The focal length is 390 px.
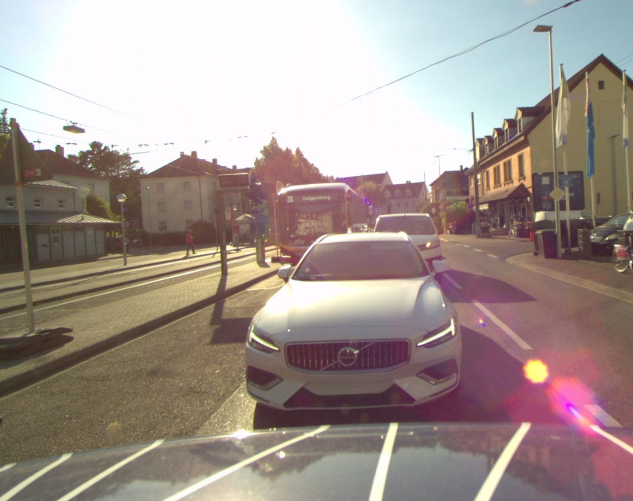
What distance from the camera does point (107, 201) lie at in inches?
2583

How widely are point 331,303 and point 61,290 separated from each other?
14361 millimetres

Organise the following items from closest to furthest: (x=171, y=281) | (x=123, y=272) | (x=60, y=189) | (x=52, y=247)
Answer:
(x=171, y=281) → (x=123, y=272) → (x=52, y=247) → (x=60, y=189)

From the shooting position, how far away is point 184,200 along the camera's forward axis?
209 ft

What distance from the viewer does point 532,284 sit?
30.2 feet

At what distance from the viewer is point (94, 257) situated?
33.9 m

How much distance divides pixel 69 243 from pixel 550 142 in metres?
35.5

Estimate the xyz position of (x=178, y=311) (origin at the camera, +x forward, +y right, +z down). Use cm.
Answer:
(873, -263, 120)

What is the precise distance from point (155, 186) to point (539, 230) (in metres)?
60.2

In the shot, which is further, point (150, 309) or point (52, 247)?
point (52, 247)

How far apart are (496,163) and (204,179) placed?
143 ft

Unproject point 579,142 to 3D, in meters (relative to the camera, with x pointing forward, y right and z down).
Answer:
(25.02, 19.35, -7.89)

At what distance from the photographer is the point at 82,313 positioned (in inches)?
409

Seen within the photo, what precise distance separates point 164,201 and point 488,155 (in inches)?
1901

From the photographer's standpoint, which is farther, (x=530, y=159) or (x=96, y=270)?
(x=530, y=159)

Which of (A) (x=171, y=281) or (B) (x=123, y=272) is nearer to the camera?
(A) (x=171, y=281)

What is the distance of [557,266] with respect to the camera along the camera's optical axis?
37.6ft

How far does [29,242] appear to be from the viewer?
1168 inches

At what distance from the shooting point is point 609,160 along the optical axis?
81.1 feet

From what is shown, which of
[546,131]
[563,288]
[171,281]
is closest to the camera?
[563,288]

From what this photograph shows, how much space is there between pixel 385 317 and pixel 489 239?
91.3 feet

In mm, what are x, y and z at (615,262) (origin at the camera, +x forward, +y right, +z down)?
(8790, 7742, 351)

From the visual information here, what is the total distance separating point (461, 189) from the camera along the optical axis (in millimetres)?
67774
